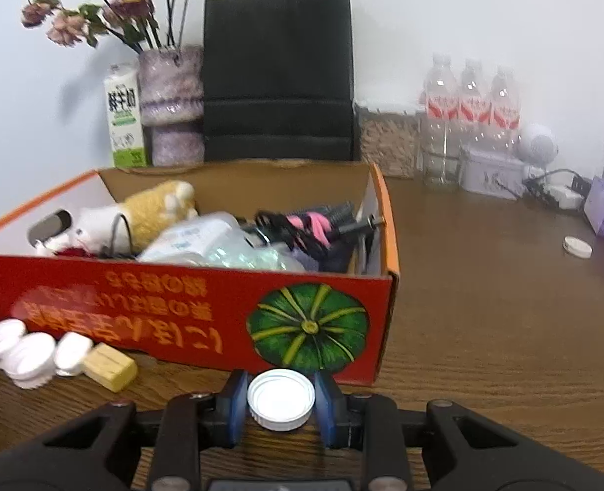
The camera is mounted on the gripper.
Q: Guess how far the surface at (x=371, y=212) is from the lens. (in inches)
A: Approx. 11.8 in
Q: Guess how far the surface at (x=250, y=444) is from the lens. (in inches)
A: Approx. 6.2 in
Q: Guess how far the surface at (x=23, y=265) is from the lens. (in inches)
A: Approx. 7.3 in
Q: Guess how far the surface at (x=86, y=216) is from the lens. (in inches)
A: Approx. 12.6 in
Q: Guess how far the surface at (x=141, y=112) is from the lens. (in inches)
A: Approx. 24.7 in
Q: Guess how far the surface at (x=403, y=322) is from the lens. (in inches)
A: Approx. 9.7 in
